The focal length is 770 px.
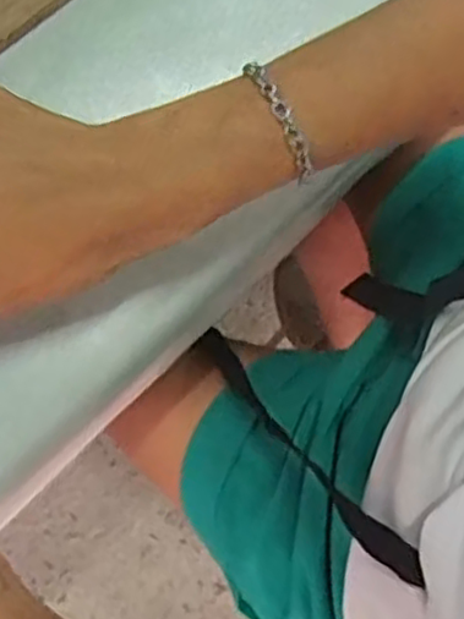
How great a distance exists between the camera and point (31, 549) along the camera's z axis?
107.8 cm

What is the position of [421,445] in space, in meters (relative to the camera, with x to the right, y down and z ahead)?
(0.089, 0.063, 0.400)

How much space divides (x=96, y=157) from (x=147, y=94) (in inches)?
3.40

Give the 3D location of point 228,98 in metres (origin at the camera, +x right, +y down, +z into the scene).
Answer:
(-0.002, -0.078, 0.278)

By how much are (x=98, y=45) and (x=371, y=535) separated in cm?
27.1

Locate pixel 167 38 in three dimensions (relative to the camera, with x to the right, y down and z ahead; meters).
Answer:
(-0.031, -0.128, 0.348)

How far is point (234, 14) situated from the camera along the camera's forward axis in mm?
351

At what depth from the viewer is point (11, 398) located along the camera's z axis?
329mm

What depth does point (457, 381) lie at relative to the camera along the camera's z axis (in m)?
0.408

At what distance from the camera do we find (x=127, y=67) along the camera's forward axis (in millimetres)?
342

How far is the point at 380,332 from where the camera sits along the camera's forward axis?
20.25 inches

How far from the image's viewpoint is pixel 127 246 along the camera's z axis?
0.279 m

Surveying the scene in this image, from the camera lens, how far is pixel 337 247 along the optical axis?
78.0cm

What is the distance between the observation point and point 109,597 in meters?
1.096

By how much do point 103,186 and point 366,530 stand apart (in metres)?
0.232
